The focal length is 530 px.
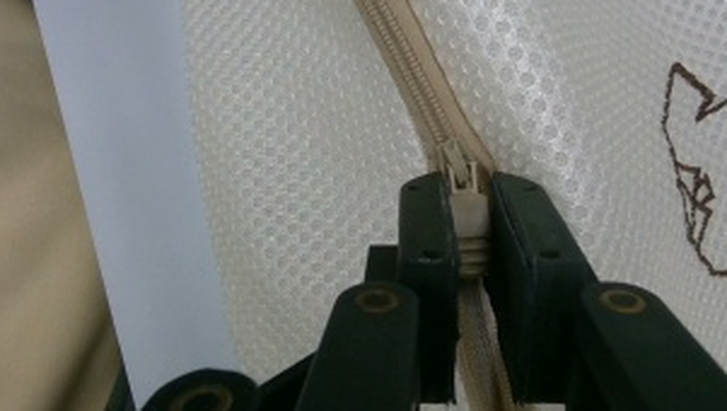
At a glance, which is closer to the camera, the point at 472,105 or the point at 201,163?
the point at 472,105

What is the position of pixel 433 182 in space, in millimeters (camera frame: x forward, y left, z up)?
(92, -13, 4)

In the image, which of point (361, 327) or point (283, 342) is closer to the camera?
point (361, 327)

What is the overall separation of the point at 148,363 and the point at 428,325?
4.76 inches

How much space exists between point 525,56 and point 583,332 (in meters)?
0.049

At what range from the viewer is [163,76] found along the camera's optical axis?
0.166 meters

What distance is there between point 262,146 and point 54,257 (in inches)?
4.60

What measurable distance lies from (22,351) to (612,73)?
21.2 centimetres

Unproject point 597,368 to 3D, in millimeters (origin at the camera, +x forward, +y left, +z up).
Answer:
(60, -28, -19)

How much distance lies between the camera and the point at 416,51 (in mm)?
93

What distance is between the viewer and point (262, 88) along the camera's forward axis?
0.133m

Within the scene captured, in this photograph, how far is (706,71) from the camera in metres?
0.138

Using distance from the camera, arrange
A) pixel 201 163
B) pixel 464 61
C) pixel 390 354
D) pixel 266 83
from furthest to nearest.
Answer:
pixel 201 163, pixel 266 83, pixel 464 61, pixel 390 354

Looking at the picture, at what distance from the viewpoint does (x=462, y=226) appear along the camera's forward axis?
0.091 metres

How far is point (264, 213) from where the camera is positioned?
0.132m

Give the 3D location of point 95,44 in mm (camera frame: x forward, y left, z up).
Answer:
(169, 82, 50)

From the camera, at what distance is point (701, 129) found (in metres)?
0.137

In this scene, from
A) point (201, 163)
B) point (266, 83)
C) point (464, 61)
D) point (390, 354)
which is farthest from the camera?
point (201, 163)

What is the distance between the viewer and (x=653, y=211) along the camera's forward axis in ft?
0.424

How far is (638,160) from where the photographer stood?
12.8 centimetres

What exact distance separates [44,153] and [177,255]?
0.082m

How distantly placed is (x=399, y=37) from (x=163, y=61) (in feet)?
0.327

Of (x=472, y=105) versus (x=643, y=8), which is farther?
(x=643, y=8)
